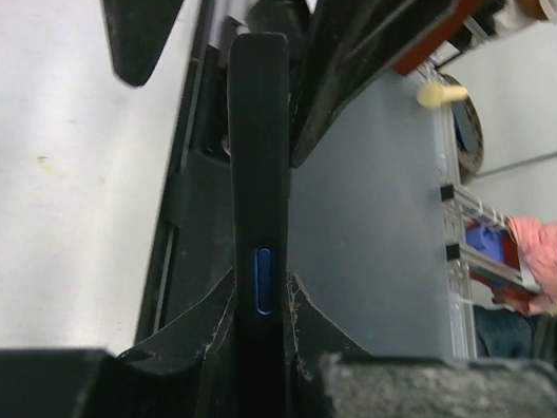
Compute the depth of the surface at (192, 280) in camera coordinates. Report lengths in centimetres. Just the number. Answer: 39.9
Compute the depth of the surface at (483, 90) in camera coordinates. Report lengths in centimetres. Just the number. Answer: 245.4
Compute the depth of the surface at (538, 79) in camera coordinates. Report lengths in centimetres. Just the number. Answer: 223.4
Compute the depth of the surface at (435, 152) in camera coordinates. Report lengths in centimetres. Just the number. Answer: 81.7
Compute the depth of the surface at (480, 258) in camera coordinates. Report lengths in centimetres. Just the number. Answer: 78.0
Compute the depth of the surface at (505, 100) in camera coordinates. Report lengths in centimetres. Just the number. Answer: 233.0
